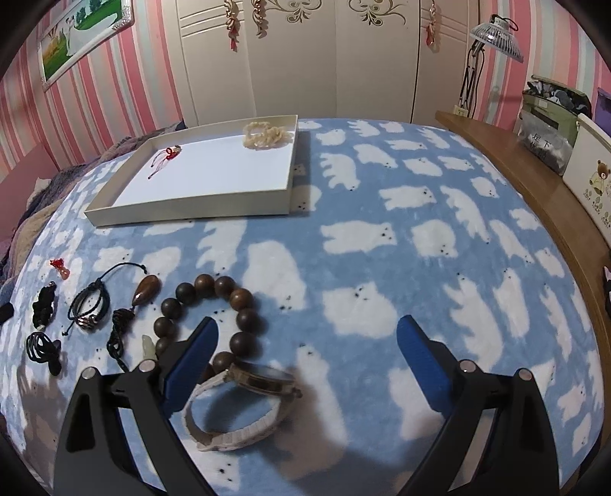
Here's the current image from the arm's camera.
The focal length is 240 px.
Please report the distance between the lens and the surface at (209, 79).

Approximately 0.832 meters.

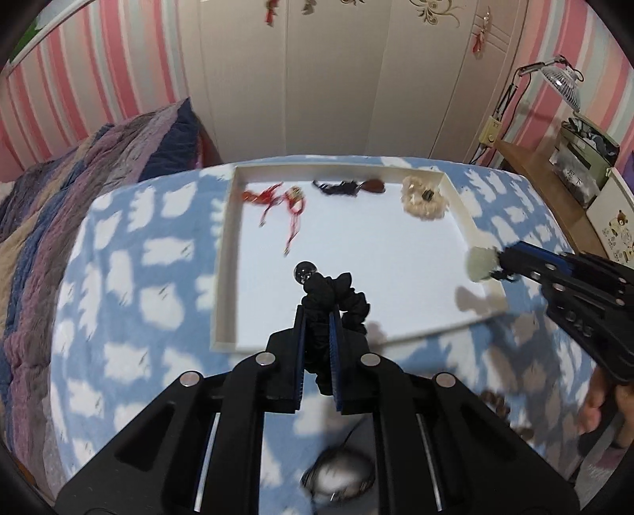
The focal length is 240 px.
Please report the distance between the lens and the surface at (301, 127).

Approximately 1.002 meters.

